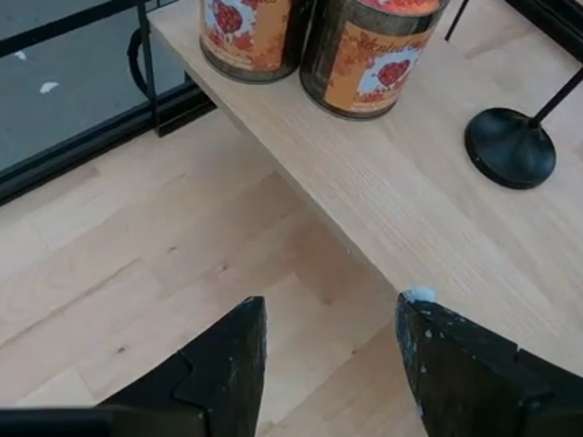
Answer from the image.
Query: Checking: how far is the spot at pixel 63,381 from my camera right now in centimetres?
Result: 34.0 centimetres.
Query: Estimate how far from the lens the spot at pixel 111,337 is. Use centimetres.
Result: 36.1 centimetres.
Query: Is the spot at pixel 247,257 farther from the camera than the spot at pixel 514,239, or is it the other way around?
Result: The spot at pixel 247,257.
